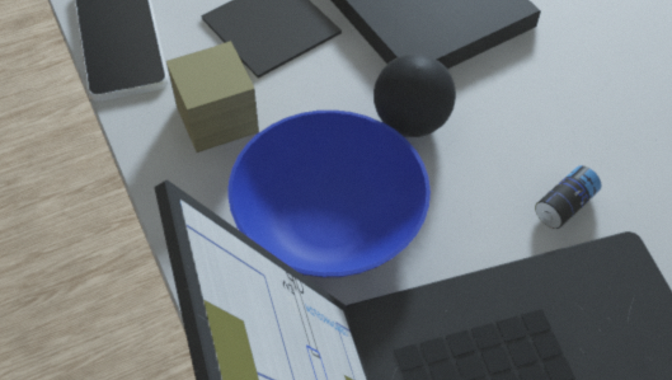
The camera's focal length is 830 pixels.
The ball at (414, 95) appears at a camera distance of 0.636 m.
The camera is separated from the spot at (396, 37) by 0.724 m.
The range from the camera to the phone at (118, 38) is 0.736 m.
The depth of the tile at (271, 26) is 0.753 m.
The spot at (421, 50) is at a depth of 0.715 m.
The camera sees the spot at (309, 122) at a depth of 0.652 m.
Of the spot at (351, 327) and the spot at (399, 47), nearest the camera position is the spot at (351, 327).
